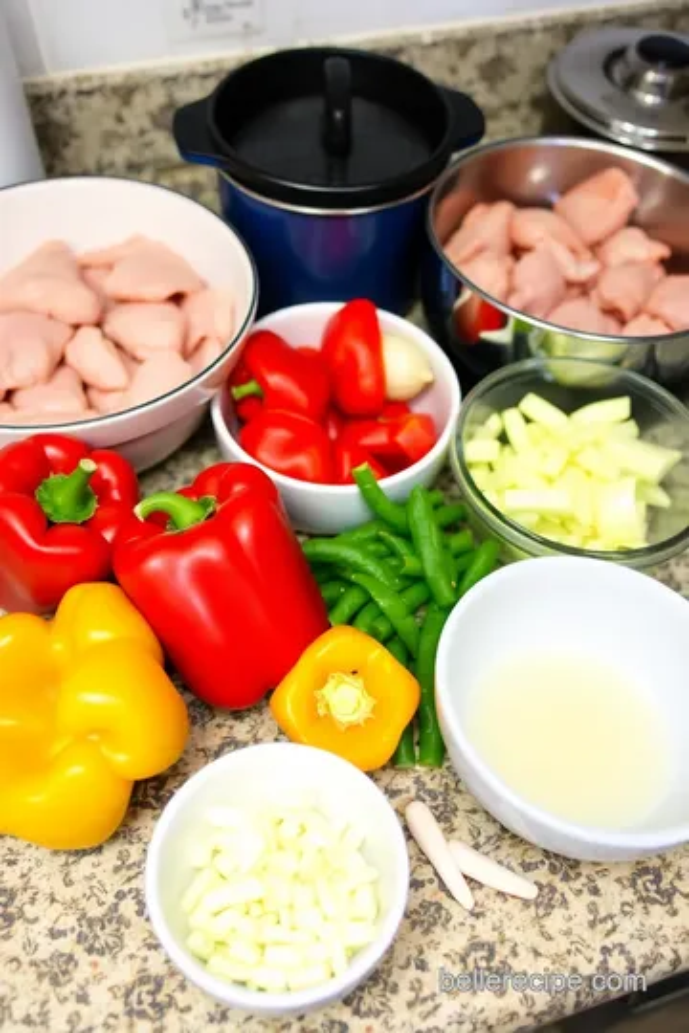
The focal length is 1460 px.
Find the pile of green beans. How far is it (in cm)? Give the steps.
Location: (402, 588)
Endpoints: (364, 465), (422, 764)
Apparent size = √((422 - 364)² + (764 - 465)²) = 305 px
True size ≈ 15.3 cm
Distance from the camera = focal length × true size / apparent size = 1460 × 15.3 / 305 = 73.2 cm
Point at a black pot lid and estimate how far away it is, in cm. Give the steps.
Location: (332, 129)
Endpoints: (209, 121), (450, 136)
Apparent size = √((450 - 209)² + (136 - 121)²) = 241 px
True size ≈ 13.5 cm
Distance from the camera = focal length × true size / apparent size = 1460 × 13.5 / 241 = 81.8 cm
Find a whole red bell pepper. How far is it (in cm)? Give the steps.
Location: (222, 584)
Endpoints: (190, 486), (261, 697)
Apparent size = √((261 - 190)² + (697 - 486)²) = 223 px
True size ≈ 10.5 cm
Distance from the camera = focal length × true size / apparent size = 1460 × 10.5 / 223 = 68.7 cm
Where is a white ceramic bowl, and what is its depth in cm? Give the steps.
Location: (259, 791)
Endpoints: (167, 953), (366, 777)
Apparent size = √((366 - 167)² + (953 - 777)²) = 266 px
True size ≈ 11.7 cm
Distance from the camera = focal length × true size / apparent size = 1460 × 11.7 / 266 = 64.2 cm
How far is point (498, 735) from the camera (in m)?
0.678
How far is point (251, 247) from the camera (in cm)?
82.2
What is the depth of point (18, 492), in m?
0.701
